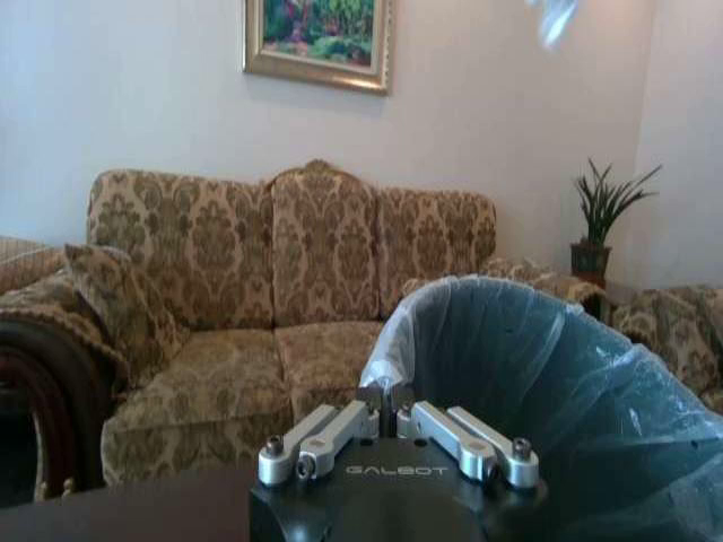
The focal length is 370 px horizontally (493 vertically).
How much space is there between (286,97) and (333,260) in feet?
2.421

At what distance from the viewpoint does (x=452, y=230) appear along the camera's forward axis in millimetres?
2035

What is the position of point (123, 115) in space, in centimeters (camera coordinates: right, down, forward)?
(-115.0, -56.3, 173.0)

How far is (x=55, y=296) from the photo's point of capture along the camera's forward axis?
106.4 cm

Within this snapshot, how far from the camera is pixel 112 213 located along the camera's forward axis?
148.4 centimetres

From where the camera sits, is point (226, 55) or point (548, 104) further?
point (548, 104)

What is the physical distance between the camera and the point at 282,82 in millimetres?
1967

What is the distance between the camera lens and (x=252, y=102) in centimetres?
191.9

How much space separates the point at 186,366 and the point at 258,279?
509 mm

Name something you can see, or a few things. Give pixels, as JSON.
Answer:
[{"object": "trash bin", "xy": [542, 372]}]

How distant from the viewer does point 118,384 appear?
1094 mm

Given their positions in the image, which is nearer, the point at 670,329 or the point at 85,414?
the point at 85,414

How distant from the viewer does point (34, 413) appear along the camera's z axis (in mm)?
963

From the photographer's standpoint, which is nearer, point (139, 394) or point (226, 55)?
point (139, 394)

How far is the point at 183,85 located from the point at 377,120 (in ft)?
3.412

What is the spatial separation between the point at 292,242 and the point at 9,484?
112.5 cm

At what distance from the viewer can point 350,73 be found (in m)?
2.072

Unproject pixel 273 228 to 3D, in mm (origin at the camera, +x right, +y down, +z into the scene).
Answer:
(-436, -161, 1744)
